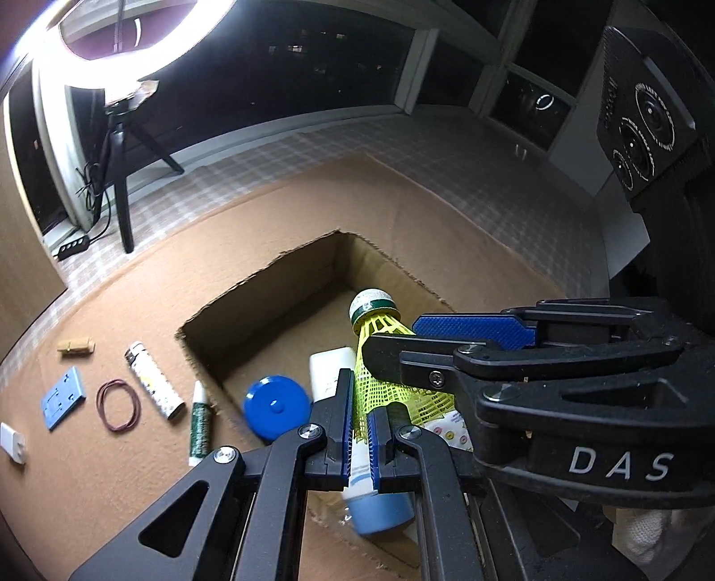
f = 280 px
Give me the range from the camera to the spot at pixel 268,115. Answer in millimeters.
445 millimeters or so.
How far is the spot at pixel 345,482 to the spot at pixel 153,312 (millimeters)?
My estimate is 260 millimeters.
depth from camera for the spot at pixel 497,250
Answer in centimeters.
Roughly 37.5 centimeters from the viewpoint.
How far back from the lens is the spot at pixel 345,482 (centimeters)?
6.8 centimeters or so.
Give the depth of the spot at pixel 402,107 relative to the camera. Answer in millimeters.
Depth: 709 millimeters.
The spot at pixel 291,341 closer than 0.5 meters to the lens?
yep
